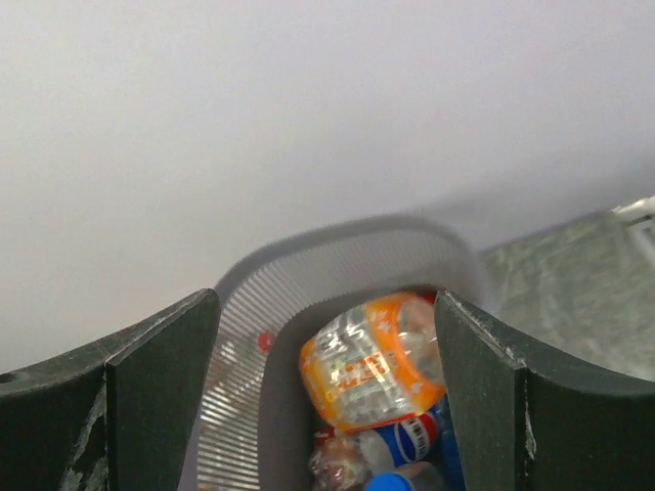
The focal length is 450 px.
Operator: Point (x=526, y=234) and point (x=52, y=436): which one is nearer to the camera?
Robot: point (x=52, y=436)
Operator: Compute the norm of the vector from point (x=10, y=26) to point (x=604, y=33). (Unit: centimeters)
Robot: roughly 51.6 centimeters
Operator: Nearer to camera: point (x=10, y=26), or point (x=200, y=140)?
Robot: point (x=10, y=26)
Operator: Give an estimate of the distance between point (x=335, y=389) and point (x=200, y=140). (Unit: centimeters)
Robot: roughly 28.3 centimeters
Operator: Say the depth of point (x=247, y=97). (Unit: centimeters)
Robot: roughly 42.5 centimeters
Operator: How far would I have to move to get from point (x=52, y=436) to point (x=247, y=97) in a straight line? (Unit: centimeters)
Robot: roughly 39.7 centimeters
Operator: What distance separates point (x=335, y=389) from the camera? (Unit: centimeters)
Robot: roughly 42.8 centimeters
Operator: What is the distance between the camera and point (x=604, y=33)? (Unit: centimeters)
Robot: roughly 40.3 centimeters
